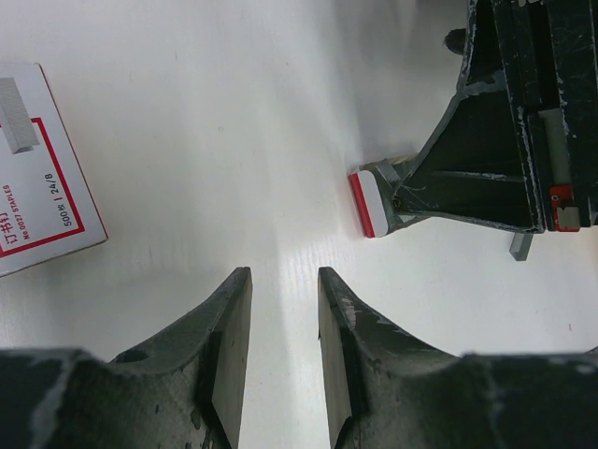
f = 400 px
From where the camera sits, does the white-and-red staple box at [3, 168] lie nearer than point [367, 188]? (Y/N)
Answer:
Y
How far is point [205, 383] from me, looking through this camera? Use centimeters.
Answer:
It's about 7cm away.
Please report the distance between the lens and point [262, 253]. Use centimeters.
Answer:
About 20cm from the camera.
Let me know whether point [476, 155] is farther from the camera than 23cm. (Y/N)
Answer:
N
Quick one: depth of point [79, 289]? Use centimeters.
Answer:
15cm from the camera.
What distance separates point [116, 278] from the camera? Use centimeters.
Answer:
The camera is 16cm from point [116, 278].
